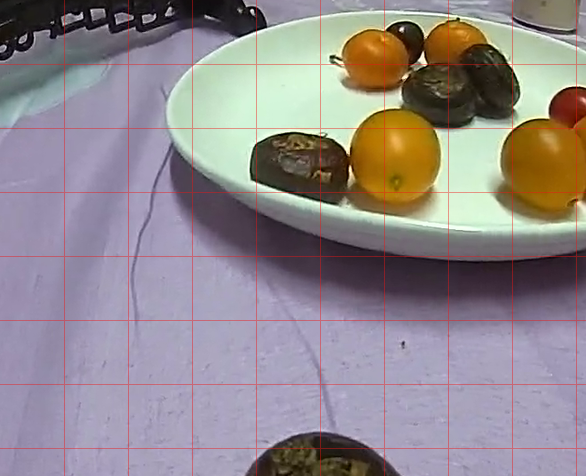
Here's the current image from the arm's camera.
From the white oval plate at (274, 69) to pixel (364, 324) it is 19.9 cm.
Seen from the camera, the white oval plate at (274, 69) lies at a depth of 32.3 cm.
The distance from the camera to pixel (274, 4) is 52.3 cm.
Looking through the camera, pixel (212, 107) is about 27.6 cm away.
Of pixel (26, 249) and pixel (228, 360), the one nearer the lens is pixel (228, 360).
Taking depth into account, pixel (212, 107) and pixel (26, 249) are 11.6 cm apart.
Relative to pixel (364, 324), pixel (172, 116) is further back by 5.9 cm.
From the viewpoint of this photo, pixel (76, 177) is 28.0 cm away.
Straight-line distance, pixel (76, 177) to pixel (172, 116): 7.9 cm.
